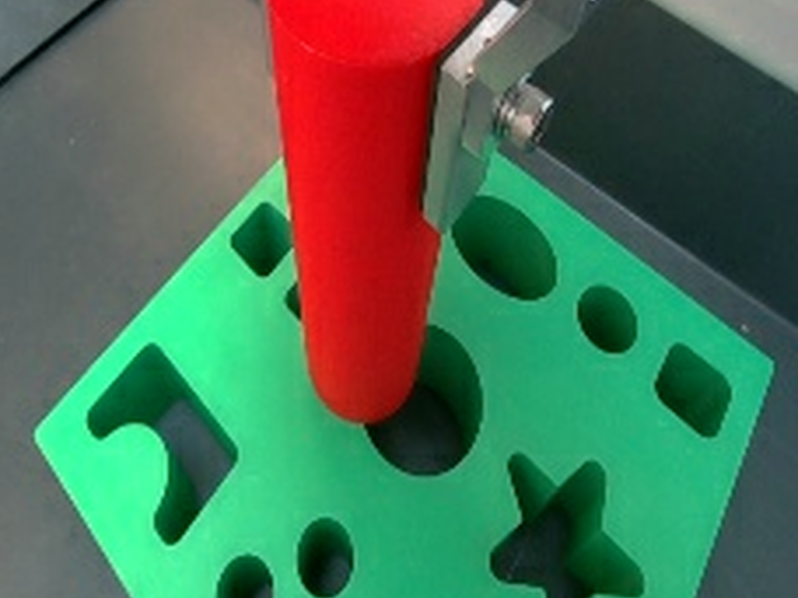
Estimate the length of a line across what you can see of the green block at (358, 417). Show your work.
Real size ≈ 30.0 cm
Endpoints: (50, 417), (754, 417)
Size in pixels = 754 - 50 = 704 px
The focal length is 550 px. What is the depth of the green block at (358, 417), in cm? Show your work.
Distance = focal length × real size / size in pixels = 550 × 30.0 / 704 = 23.4 cm
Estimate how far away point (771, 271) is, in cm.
29.2
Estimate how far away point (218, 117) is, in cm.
37.6
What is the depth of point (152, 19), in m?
0.423
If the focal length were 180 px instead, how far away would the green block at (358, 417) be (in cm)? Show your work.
Distance = focal length × real size / size in pixels = 180 × 30.0 / 704 = 7.7 cm
